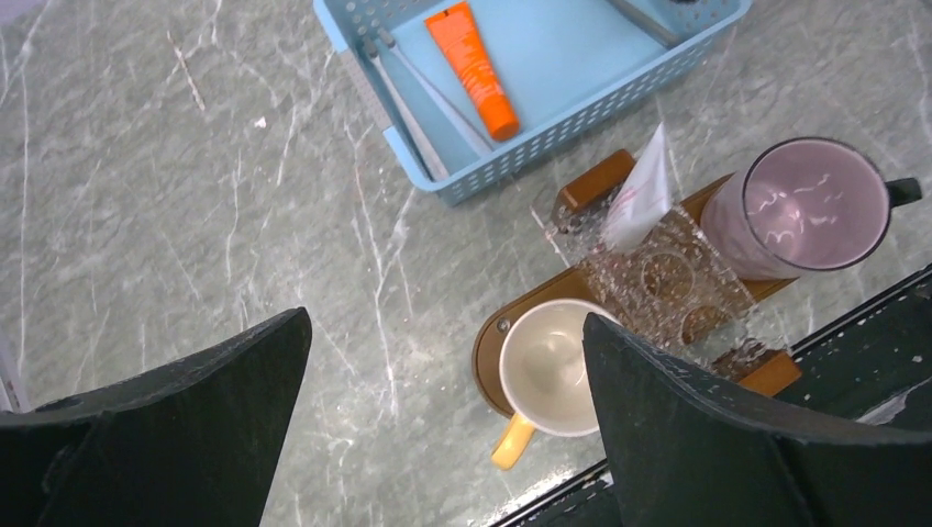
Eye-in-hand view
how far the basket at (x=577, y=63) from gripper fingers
The fingertips are 38.2 cm from the basket.

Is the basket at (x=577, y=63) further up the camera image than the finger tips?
Yes.

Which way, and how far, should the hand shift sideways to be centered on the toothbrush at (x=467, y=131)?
0.6 cm right, approximately.

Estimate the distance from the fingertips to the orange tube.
I estimate 39.4 cm.

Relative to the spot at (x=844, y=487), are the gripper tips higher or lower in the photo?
The gripper tips are higher in the photo.

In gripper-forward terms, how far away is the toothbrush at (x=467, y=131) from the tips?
Around 29.5 cm to go.

